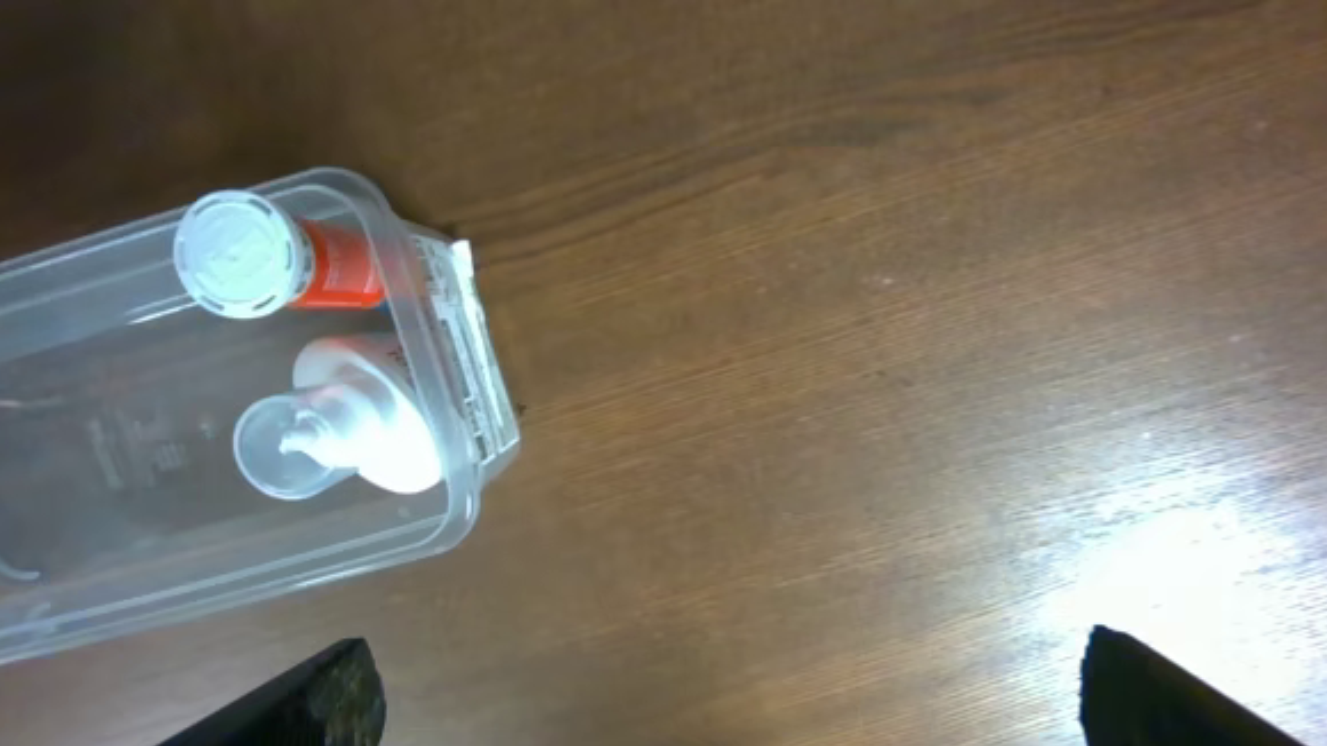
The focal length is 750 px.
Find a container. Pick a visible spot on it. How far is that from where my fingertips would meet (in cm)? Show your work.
Where the fingertips would meet: pixel (701, 681), depth ≈ 9.5 cm
Container: pixel (138, 538), depth ≈ 36.9 cm
Forward = object depth - fingertip depth = 36.9 - 9.5 = 27.4 cm
Right of the fingertips ≈ -28.3 cm
Down from the fingertips ≈ 3.0 cm
Total distance = √(forward² + right² + down²) = √(27.4² + (-28.3)² + 3.0²) = 39.5 cm
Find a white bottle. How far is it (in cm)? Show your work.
Pixel: (321, 433)
Edge pixels: (239, 422), (420, 412)
Size in the image = √((420 - 239)² + (422 - 412)²) = 181 px
Physical size ≈ 5.5 cm
Distance from the camera = focal length · physical size / size in the image = 750 · 5.5 / 181 = 22.8 cm
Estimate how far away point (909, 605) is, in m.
0.352
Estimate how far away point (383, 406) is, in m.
0.241
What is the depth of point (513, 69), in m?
0.327
